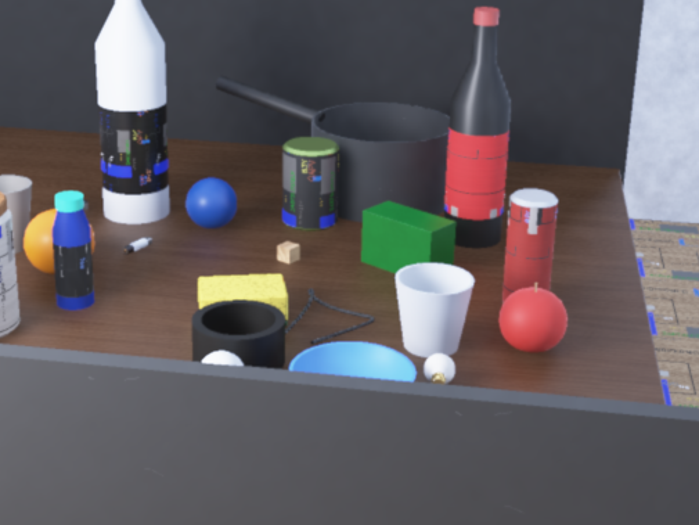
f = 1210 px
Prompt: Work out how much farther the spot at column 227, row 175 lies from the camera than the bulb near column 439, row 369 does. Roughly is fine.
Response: approximately 60cm

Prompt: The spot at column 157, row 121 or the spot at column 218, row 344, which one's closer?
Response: the spot at column 218, row 344

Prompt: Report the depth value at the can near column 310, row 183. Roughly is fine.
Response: approximately 157cm

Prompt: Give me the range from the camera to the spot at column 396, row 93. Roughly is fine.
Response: approximately 189cm

